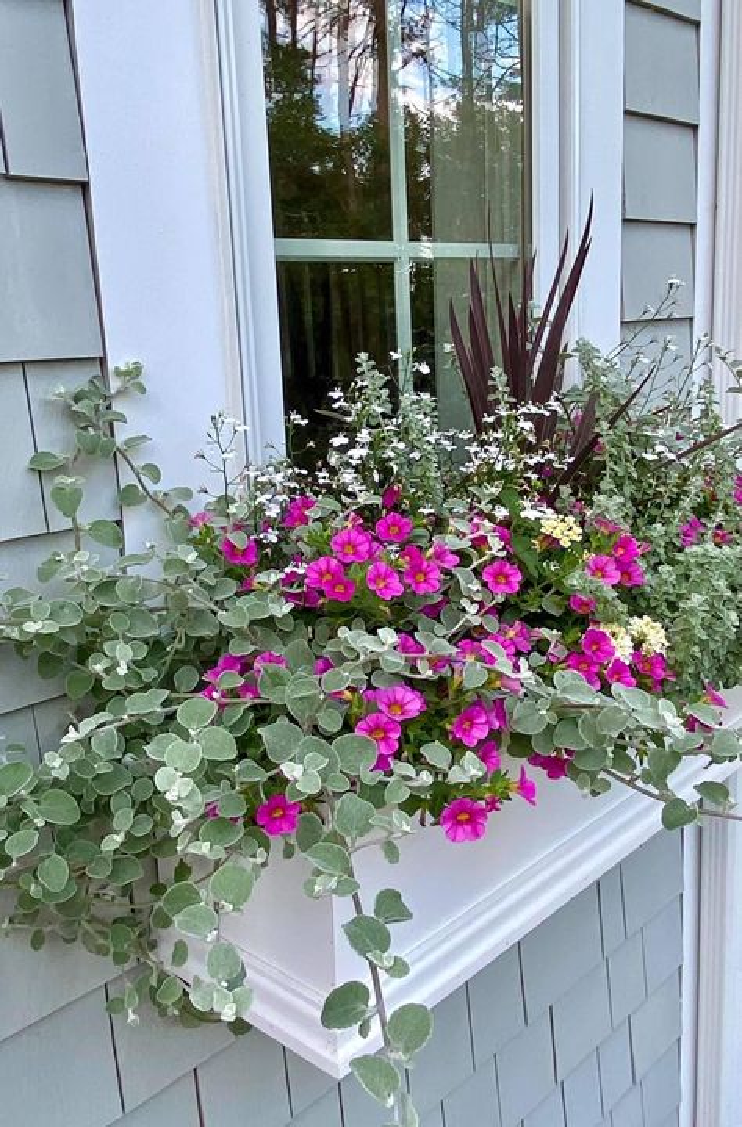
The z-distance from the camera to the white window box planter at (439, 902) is 127 cm.
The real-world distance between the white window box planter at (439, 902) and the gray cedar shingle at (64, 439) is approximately 53 cm.
